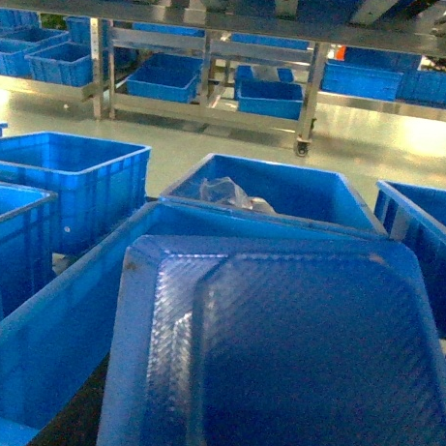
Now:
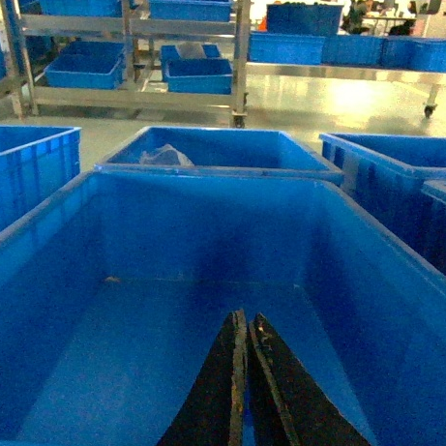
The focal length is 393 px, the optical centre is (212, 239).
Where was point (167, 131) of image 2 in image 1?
[230, 160]
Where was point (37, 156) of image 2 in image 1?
[110, 173]
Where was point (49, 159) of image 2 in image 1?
[120, 175]
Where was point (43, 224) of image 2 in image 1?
[111, 253]
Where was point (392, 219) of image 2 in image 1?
[432, 282]
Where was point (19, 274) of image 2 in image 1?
[88, 295]
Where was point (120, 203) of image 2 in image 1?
[177, 233]
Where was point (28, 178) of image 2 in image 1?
[101, 193]
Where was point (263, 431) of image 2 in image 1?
on the gripper
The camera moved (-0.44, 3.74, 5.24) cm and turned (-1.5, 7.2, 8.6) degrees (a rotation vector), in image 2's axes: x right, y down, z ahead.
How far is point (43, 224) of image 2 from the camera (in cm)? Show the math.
Match in image 1: (111, 253)
Lens distortion: small
Corrected for the turn = (111, 253) rotated by (1.5, -7.2, -8.6) degrees = (59, 262)
Shift in y = 262 - 224 = 38 px
Pixels from centre = 262 - 239 = 23 px
Depth = (focal length × move down - pixels from centre × move ahead) / shift = (393 × 3.74 - 23 × 5.24) / 38 = (1469.82 - 120.52) / 38 = 1349.3 / 38 = 35.5 cm
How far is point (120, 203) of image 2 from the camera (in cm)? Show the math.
Match in image 1: (177, 233)
Lens distortion: small
Corrected for the turn = (177, 233) rotated by (1.5, -7.2, -8.6) degrees = (125, 232)
Shift in y = 232 - 203 = 29 px
Pixels from centre = 232 - 239 = -7 px
Depth = (focal length × move down - pixels from centre × move ahead) / shift = (393 × 3.74 - (-7) × 5.24) / 29 = (1469.82 - (-36.68)) / 29 = 1506.5 / 29 = 51.9 cm
